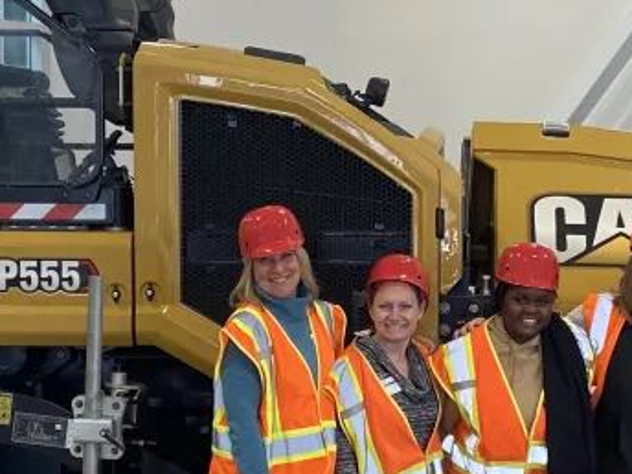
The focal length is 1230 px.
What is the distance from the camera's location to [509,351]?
353cm

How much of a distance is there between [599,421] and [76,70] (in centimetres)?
202

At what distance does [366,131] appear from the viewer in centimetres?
394

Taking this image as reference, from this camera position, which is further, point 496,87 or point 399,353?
point 496,87

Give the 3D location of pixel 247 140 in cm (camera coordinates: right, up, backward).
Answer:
(-22, 30, -393)

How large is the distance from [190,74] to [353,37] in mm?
6488

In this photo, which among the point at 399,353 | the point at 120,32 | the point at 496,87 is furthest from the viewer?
the point at 496,87

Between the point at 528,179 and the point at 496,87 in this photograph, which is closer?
the point at 528,179

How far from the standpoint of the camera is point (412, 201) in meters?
3.94

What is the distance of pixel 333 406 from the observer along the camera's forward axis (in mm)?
3470

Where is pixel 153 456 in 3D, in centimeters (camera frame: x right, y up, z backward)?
(-54, -73, -405)

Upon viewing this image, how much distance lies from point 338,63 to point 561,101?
2.43m

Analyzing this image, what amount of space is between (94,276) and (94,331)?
0.58ft

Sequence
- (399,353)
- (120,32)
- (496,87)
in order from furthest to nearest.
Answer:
(496,87), (120,32), (399,353)

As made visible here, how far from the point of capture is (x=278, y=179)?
393 centimetres

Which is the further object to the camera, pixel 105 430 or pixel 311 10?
pixel 311 10

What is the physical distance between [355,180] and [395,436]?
35.6 inches

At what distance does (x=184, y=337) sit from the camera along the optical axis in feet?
12.7

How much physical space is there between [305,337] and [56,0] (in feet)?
5.12

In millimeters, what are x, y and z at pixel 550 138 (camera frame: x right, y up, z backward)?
(819, 341, -4297)

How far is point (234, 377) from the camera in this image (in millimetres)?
3385

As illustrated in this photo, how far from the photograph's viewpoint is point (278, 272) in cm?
350

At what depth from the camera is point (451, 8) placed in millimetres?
9411
